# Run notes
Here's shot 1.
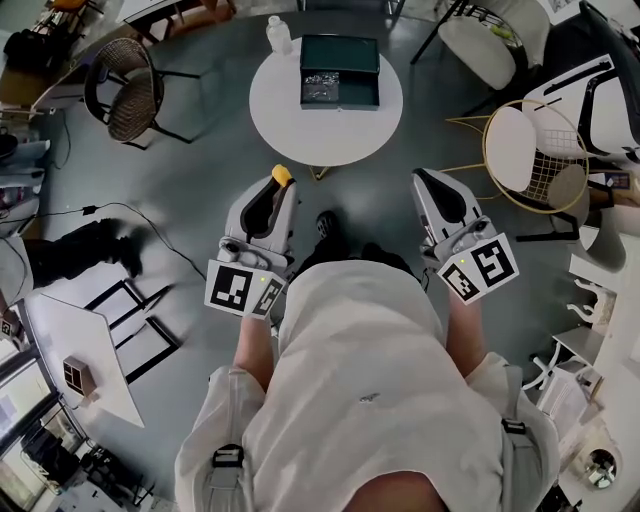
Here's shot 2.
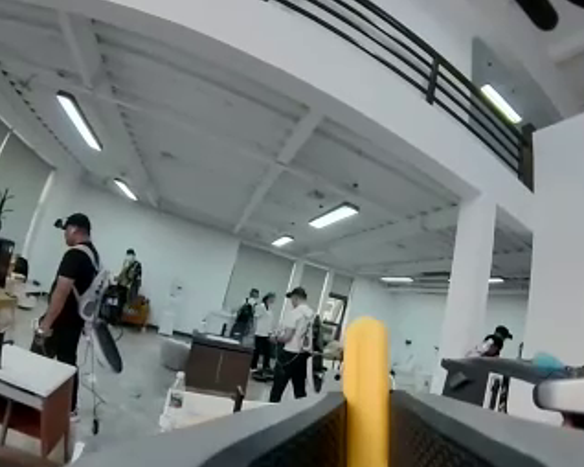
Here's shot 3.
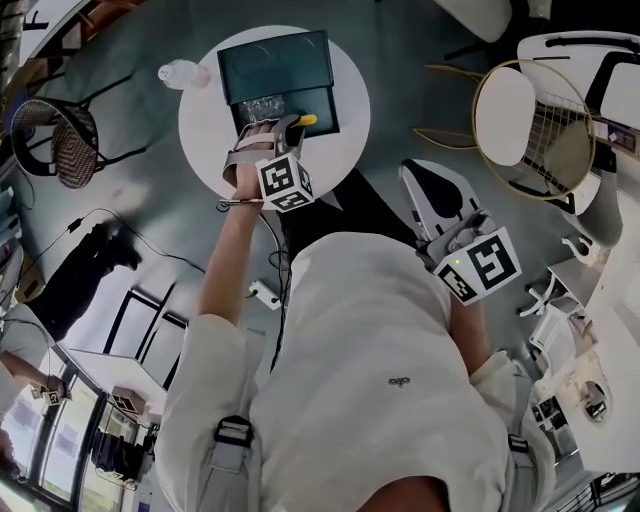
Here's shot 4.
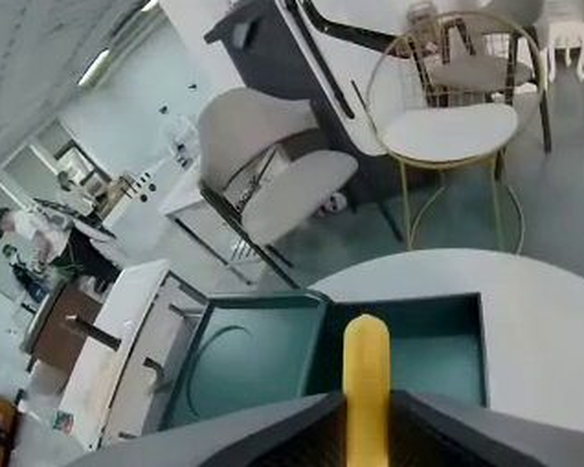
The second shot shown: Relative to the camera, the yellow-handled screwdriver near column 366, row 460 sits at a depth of 0.3 feet.
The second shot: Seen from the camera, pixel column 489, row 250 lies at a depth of 6.2 feet.
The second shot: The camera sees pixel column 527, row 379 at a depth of 2.8 feet.
